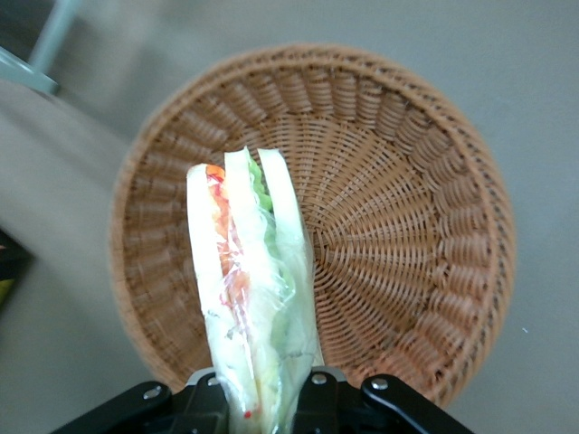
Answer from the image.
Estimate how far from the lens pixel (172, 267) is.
Approximately 12 in.
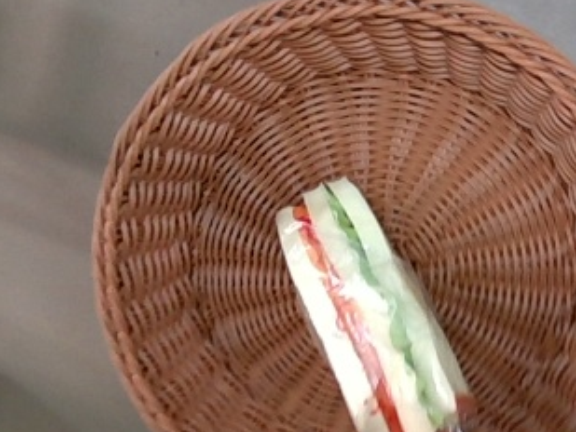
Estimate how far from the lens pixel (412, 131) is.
Approximately 15 in.
